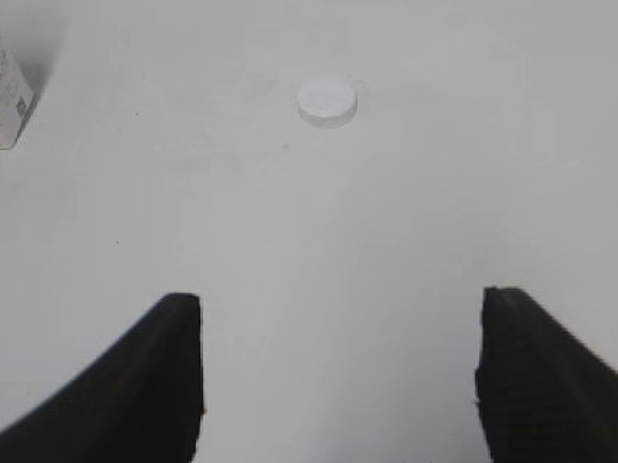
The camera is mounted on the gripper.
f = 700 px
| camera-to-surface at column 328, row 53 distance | 50.2 cm |
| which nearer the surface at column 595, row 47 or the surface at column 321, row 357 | the surface at column 321, row 357 |
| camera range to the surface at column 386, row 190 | 43.1 cm |
